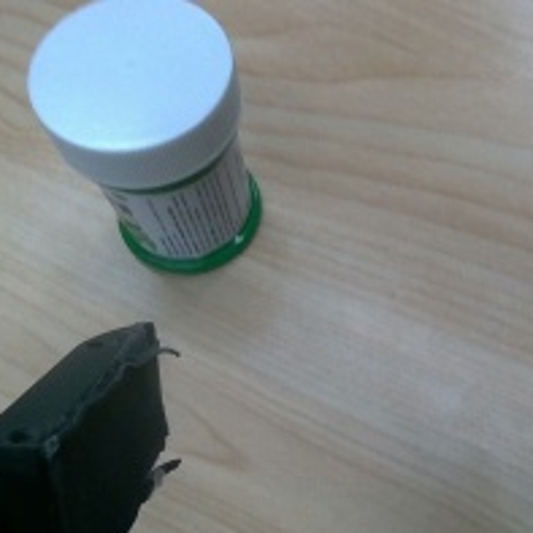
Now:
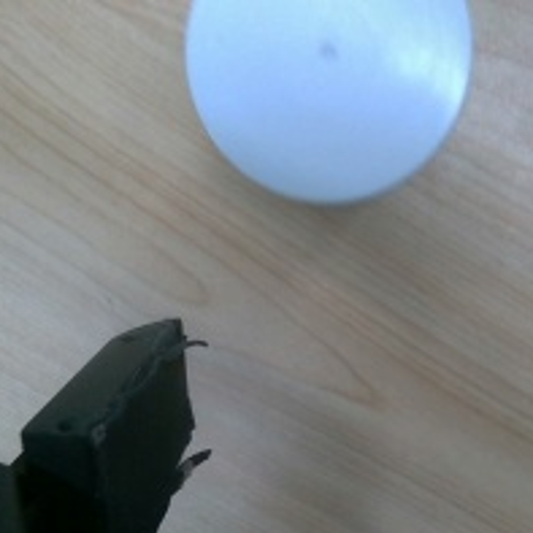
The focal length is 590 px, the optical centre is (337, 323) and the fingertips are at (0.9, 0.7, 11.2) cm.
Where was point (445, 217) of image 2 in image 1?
[287, 282]
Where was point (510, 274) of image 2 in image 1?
[353, 323]
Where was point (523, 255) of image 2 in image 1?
[364, 306]
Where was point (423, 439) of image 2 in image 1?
[292, 500]
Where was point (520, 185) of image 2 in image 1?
[350, 251]
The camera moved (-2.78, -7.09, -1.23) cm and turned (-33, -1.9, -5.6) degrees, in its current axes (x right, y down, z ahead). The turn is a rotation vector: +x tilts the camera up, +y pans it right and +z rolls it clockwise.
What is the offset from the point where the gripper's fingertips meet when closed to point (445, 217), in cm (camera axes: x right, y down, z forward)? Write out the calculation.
Same point in image 1: (287, 282)
Lens distortion: small
With the camera's turn undone = (287, 282) rotated by (33, 1.9, 5.6) degrees = (322, -125)
Parallax in y = -125 - 217 = -342 px
Pixels from centre = -125 - 323 = -448 px
Depth = (focal length * move down - pixels from centre * move ahead) / parallax = (590 * (-7.09) - (-448) * (-1.23)) / (-342) = (-4183.1 - 551.04) / (-342) = -4734.14 / (-342) = 13.8 cm
Right of the camera = (x - centre x) * depth / focal length = (445 - 337) * 13.8 / 590 = 2.5 cm
Down from the camera = (y - centre y) * depth / focal length = (217 - 323) * 13.8 / 590 = -2.5 cm
From the fingertips = (right, down, depth) - fingertips = (2.5, -2.5, 13.8) - (0.9, 0.7, 11.2) = (1.6, -3.2, 2.6) cm
Between the fingers? no
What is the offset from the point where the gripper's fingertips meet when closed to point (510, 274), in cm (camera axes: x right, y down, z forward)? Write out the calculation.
Same point in image 1: (353, 323)
Lens distortion: small
With the camera's turn undone = (353, 323) rotated by (33, 1.9, 5.6) degrees = (397, -57)
Parallax in y = -57 - 274 = -331 px
Pixels from centre = -57 - 323 = -380 px
Depth = (focal length * move down - pixels from centre * move ahead) / parallax = (590 * (-7.09) - (-380) * (-1.23)) / (-331) = (-4183.1 - 467.4) / (-331) = -4650.5 / (-331) = 14.0 cm
Right of the camera = (x - centre x) * depth / focal length = (510 - 337) * 14.0 / 590 = 4.1 cm
Down from the camera = (y - centre y) * depth / focal length = (274 - 323) * 14.0 / 590 = -1.2 cm
From the fingertips = (right, down, depth) - fingertips = (4.1, -1.2, 14.0) - (0.9, 0.7, 11.2) = (3.2, -1.9, 2.8) cm
Between the fingers? no
